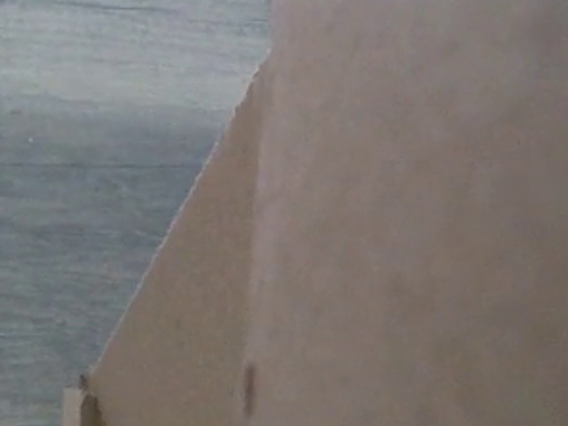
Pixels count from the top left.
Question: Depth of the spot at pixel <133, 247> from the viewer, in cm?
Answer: 32.6 cm

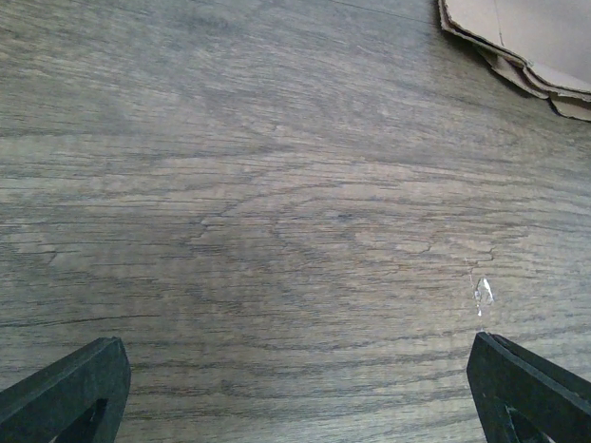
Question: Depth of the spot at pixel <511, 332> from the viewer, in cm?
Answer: 20.5 cm

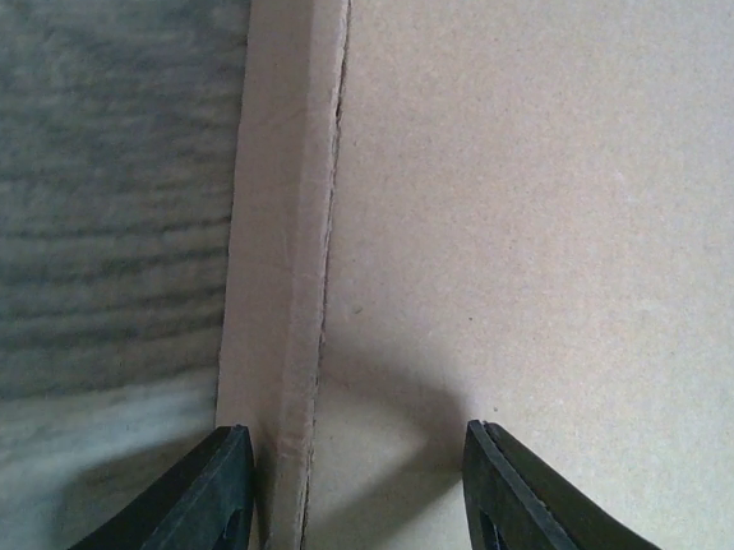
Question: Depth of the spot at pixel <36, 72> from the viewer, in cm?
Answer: 11.7 cm

